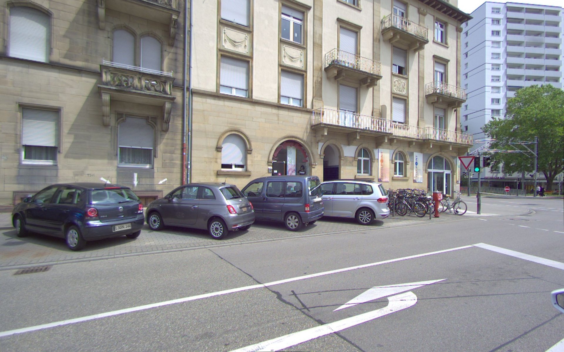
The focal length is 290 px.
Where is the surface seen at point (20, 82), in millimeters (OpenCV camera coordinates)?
(-9657, -3378, 10587)

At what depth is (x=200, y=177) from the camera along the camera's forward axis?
45.7ft

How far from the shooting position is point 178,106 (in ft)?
44.0

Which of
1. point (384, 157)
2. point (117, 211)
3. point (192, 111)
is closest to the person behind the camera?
point (117, 211)

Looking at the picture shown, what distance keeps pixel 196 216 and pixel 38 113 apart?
8.13 metres

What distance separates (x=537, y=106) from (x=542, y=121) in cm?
388

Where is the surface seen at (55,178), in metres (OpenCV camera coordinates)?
(-8.77, 0.00, 11.10)

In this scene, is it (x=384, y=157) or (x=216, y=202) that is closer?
(x=216, y=202)

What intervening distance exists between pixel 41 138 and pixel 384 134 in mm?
18129

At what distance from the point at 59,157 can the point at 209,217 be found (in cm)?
740

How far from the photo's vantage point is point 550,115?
52.0 m

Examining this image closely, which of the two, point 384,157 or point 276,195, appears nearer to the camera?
point 276,195

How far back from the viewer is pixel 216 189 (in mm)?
8286

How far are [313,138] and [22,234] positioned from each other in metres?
13.6

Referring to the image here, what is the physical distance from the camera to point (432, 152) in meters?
23.4

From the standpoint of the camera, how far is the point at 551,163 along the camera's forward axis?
60468 mm

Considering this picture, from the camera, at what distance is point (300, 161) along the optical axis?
61.5 feet

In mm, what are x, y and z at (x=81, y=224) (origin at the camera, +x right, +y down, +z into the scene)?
(-4509, 998, 6427)

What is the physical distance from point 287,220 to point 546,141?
6598 cm

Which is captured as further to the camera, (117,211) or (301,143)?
(301,143)

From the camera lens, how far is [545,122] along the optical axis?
52.4m

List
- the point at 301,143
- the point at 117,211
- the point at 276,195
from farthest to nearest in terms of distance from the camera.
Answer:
the point at 301,143, the point at 276,195, the point at 117,211

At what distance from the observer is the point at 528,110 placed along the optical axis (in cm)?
5389
